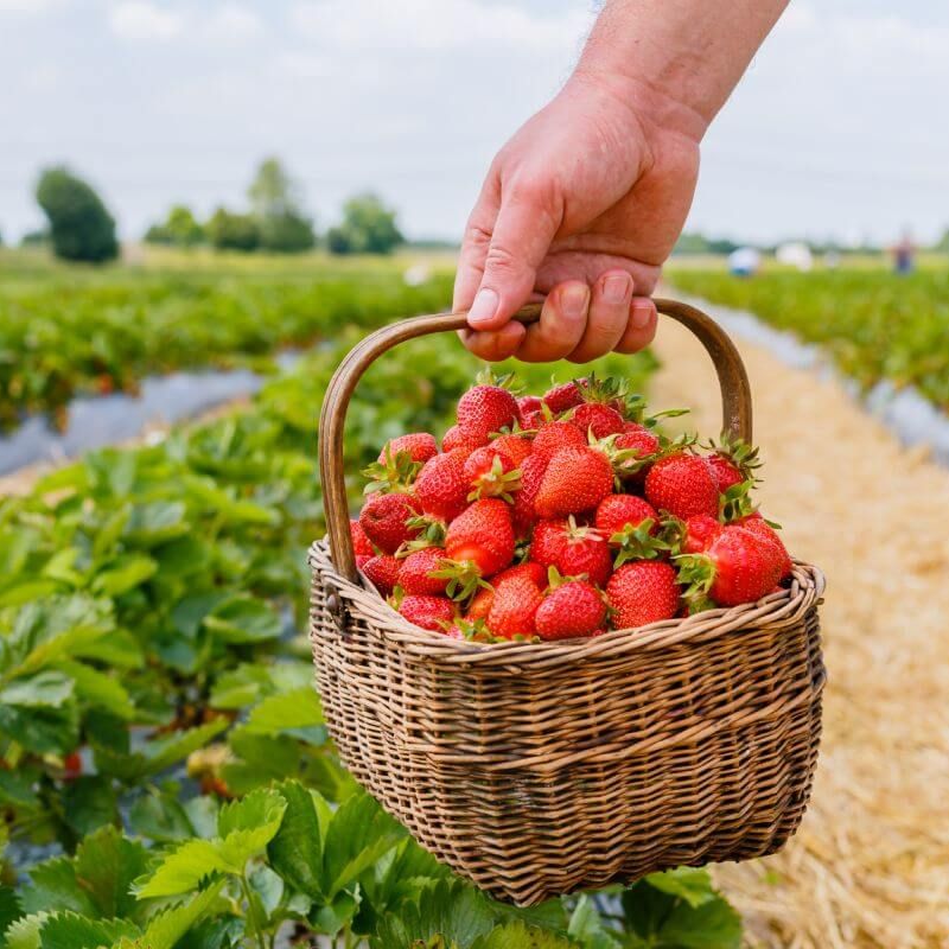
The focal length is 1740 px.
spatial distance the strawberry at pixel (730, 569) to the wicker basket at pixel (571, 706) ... 9.5 cm.
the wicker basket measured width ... 23.7 cm.
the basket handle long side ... 20.3 cm.
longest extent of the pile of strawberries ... 19.5 cm.
